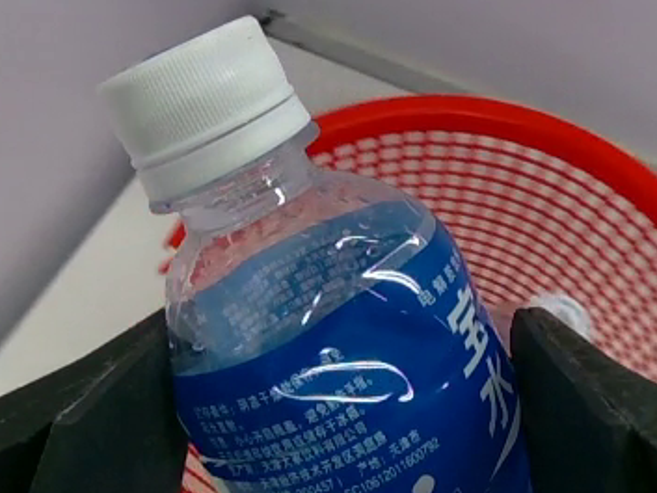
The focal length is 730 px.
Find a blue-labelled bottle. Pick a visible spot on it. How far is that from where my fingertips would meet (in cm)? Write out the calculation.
Where the fingertips would meet: pixel (358, 320), depth ≈ 14.9 cm
Blue-labelled bottle: pixel (347, 389), depth ≈ 10.8 cm
Ahead = object depth − fingertip depth = 10.8 − 14.9 = -4.1 cm
Right of the fingertips ≈ 0.0 cm
Down from the fingertips ≈ 0.6 cm
Straight-line distance = √(ahead² + right² + down²) = √((-4.1)² + 0.0² + 0.6²) = 4.1 cm
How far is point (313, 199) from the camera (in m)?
0.124
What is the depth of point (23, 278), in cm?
51.7
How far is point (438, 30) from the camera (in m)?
0.608
